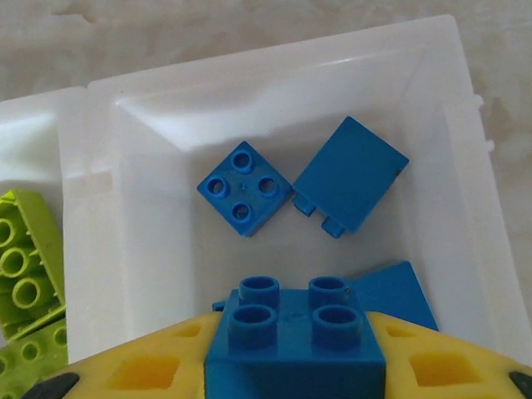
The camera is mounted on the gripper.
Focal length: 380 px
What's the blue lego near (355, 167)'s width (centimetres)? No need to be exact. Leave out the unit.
3
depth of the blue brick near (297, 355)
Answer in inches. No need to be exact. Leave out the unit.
3
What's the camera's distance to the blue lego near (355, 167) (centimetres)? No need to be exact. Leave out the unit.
16
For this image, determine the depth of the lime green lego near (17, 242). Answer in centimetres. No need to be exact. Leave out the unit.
18
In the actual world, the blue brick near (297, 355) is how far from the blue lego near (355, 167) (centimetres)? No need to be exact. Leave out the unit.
10
